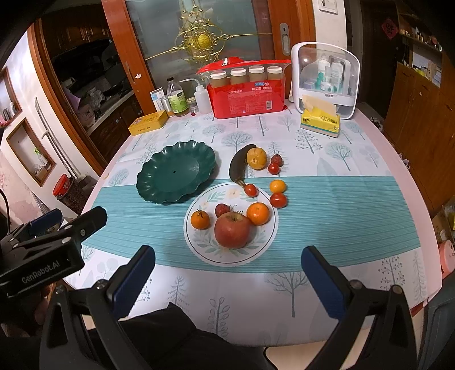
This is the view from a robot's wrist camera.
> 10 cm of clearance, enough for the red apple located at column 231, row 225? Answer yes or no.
yes
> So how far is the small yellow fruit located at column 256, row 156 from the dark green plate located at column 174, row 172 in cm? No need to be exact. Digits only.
24
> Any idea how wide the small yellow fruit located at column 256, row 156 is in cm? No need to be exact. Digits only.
5
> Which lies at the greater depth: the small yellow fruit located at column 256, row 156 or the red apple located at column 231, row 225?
small yellow fruit
